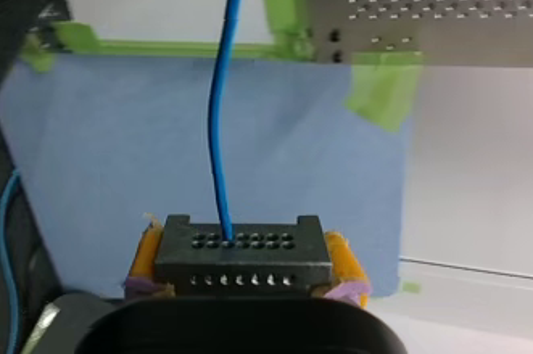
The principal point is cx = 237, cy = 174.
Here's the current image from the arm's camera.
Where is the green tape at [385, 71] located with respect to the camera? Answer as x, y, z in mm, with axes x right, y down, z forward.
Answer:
(163, -113, 534)
